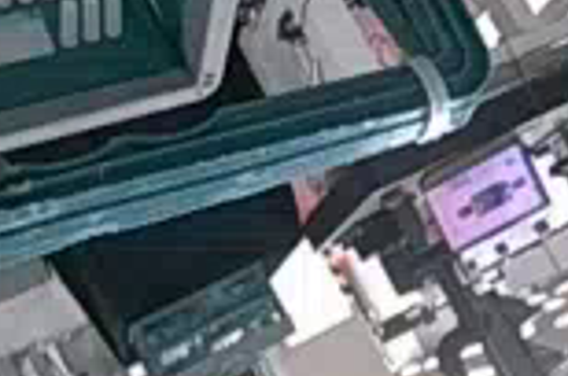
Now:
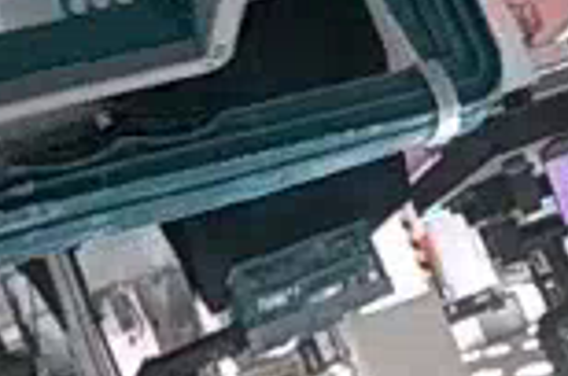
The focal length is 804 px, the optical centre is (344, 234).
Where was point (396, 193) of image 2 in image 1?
[291, 232]
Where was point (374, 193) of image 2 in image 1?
[271, 233]
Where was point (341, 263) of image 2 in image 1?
[240, 309]
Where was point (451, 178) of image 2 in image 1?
[337, 216]
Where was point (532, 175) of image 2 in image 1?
[414, 205]
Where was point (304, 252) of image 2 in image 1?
[201, 302]
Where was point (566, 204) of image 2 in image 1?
[450, 230]
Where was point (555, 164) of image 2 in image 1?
[435, 192]
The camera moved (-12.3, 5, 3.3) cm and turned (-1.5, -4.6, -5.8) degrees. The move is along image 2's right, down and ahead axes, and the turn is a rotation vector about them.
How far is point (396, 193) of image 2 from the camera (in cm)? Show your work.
In image 1: (291, 232)
Lens distortion: small
Without the rotation = (291, 232) rotated by (1.5, 4.6, 5.8) degrees = (357, 209)
Shift in x = 357 - 396 = -39 px
Pixels from centre = 357 - 344 = 13 px
Depth = (focal length * move right - pixels from centre * move ahead) / shift = (804 * (-12.3) - 13 * 3.3) / (-39) = (-9889.2 - 42.9) / (-39) = -9932.1 / (-39) = 254.7 cm
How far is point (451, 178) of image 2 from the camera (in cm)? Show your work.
In image 1: (337, 216)
Lens distortion: small
Without the rotation = (337, 216) rotated by (1.5, 4.6, 5.8) degrees = (404, 198)
Shift in x = 404 - 451 = -47 px
Pixels from centre = 404 - 344 = 60 px
Depth = (focal length * move right - pixels from centre * move ahead) / shift = (804 * (-12.3) - 60 * 3.3) / (-47) = (-9889.2 - 198) / (-47) = -10087.2 / (-47) = 214.6 cm
